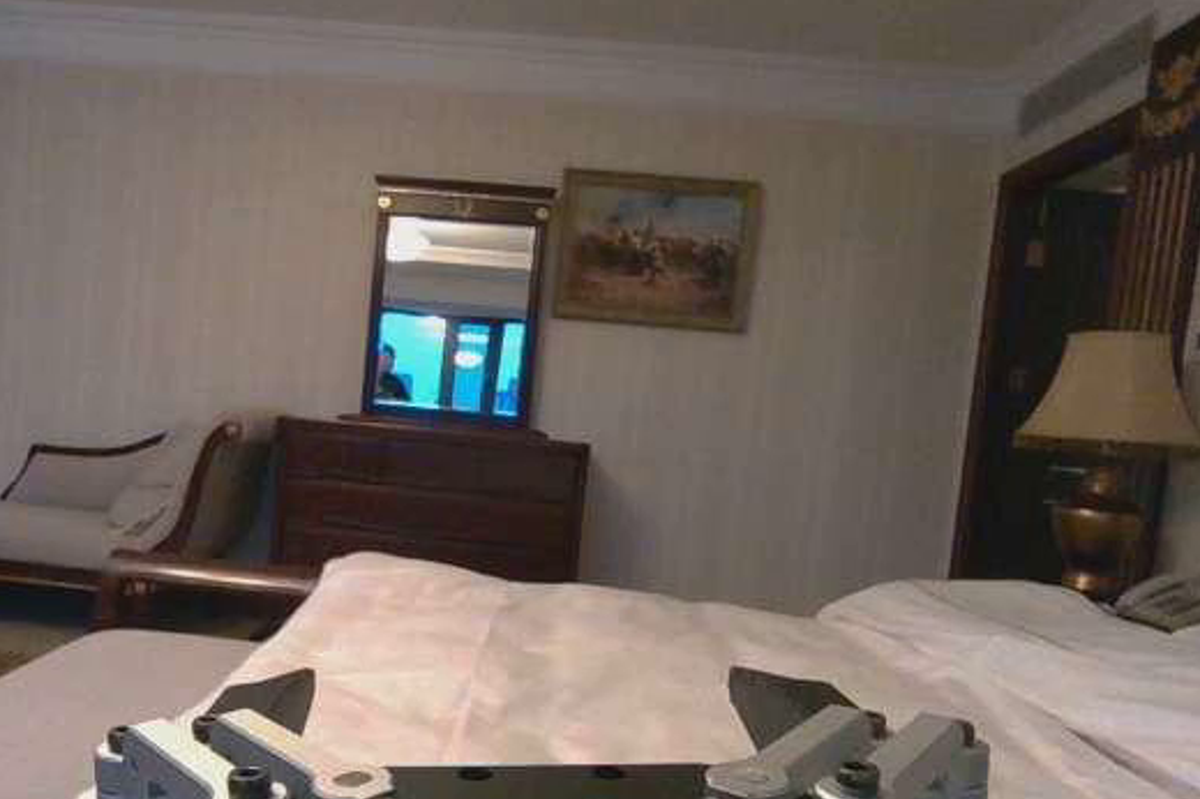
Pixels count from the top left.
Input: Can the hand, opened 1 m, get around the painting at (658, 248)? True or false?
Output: True
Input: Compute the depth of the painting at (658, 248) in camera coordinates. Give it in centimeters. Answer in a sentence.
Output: The depth of the painting at (658, 248) is 360.9 cm.
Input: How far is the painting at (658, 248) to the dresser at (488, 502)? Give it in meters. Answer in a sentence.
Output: The 3D distance between the painting at (658, 248) and the dresser at (488, 502) comes to 1.265 m.
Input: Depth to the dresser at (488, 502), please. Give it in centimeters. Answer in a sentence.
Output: From where the picture was taken, the dresser at (488, 502) is about 323.5 cm away.
